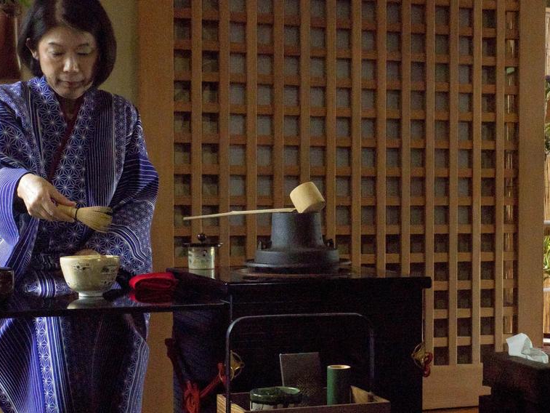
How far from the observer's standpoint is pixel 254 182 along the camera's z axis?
361 centimetres

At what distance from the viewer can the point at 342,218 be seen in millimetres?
3837

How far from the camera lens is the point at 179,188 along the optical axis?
3552 millimetres

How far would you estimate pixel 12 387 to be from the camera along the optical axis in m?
2.13

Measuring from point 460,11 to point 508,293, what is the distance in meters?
1.45

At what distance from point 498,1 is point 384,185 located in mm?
1107

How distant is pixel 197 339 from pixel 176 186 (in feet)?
4.89

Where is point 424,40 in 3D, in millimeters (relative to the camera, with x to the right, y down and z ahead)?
(733, -813, 3911)

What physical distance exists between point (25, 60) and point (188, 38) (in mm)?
1241

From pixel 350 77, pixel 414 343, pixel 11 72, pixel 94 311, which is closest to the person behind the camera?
pixel 94 311

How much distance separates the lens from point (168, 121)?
3.46 meters

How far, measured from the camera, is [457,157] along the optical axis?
13.0 ft

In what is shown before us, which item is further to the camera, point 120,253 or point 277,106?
point 277,106

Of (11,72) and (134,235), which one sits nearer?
(134,235)

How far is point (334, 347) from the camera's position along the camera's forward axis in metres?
2.01

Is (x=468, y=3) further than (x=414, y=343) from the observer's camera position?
Yes

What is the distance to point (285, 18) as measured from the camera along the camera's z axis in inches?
145

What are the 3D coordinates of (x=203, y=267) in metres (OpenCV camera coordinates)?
(-0.21, 0.18, 2.35)

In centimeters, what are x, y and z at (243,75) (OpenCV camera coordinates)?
(-14, -59, 360)

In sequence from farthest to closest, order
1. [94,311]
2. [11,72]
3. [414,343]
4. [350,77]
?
[350,77]
[11,72]
[414,343]
[94,311]

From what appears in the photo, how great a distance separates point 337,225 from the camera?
380 cm

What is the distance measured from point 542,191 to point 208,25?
6.17ft

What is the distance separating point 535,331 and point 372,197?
1.11 metres
